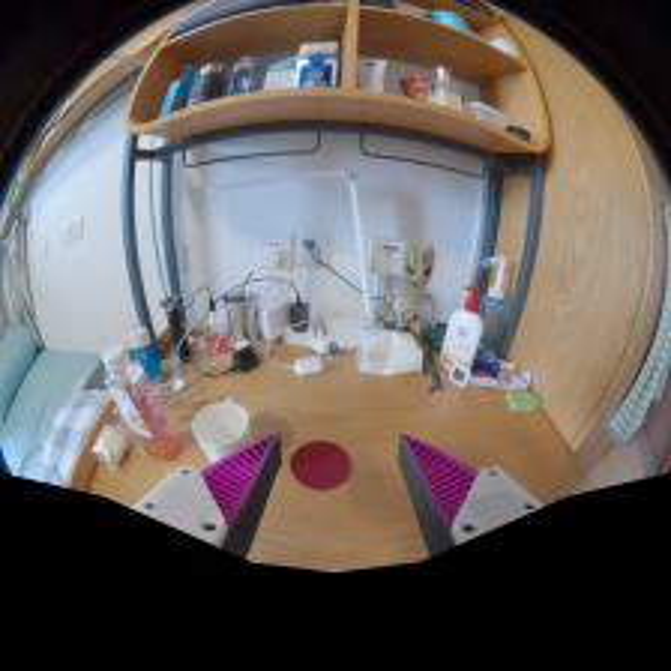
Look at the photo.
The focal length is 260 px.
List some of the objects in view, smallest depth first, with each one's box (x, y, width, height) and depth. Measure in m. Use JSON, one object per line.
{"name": "pink liquid bottle", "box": [102, 344, 81, 117], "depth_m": 0.234}
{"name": "white mug", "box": [192, 395, 63, 66], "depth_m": 0.324}
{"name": "dark red round coaster", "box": [291, 440, 59, 51], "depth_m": 0.340}
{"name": "blue bottle", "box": [129, 327, 33, 56], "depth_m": 0.401}
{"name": "green soap bar", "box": [506, 392, 36, 18], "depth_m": 0.428}
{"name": "white pump bottle", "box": [440, 288, 42, 83], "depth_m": 0.494}
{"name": "black power adapter", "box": [228, 344, 30, 27], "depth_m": 0.505}
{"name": "white tissue pack", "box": [356, 330, 66, 47], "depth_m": 0.514}
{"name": "blue bottle", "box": [479, 258, 27, 92], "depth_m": 0.523}
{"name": "beige figurine", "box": [383, 246, 51, 90], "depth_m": 0.579}
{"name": "black power adapter", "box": [291, 300, 18, 33], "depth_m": 0.585}

